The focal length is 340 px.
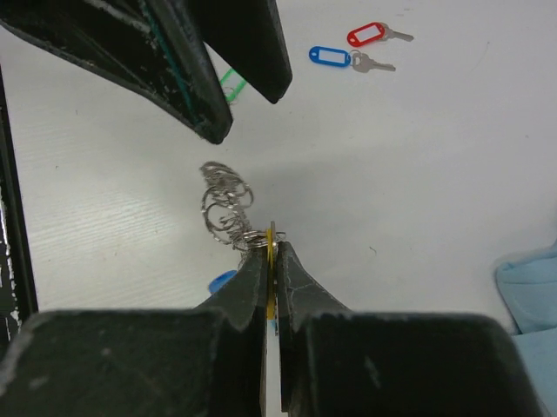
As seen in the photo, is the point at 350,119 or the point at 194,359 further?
the point at 350,119

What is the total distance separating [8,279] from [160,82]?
0.924 feet

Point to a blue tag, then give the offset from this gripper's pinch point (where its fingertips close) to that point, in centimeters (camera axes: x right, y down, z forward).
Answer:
(329, 56), offset (5.9, -19.0, 23.3)

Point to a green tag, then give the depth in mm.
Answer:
(231, 85), 357 mm

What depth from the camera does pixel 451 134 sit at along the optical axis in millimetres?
387

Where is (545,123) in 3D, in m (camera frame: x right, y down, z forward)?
(0.327, -0.105, 0.412)

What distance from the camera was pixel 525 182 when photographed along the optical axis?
1.273 ft

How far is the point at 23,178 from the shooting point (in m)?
0.305

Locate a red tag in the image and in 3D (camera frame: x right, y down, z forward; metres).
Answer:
[365,35], at (0.103, -0.206, 0.397)

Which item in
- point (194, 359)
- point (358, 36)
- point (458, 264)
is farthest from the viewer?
point (358, 36)

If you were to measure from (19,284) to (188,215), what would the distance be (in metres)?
0.150

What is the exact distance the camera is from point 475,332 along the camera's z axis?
3.4cm

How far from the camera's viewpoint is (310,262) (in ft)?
1.076

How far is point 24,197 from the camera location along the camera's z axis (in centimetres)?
30.2

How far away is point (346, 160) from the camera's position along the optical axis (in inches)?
14.14

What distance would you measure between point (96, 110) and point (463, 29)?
1.457 feet

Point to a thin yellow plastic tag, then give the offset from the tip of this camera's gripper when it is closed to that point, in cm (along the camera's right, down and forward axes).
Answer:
[271,252], offset (-0.1, -0.1, -2.3)

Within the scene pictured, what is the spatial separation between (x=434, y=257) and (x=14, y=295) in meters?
0.389

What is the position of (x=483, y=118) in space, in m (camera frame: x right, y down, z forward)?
(0.243, -0.108, 0.400)

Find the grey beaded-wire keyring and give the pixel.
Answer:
(222, 204)

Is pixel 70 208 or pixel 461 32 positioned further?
pixel 461 32

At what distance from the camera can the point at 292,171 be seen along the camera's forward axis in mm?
346
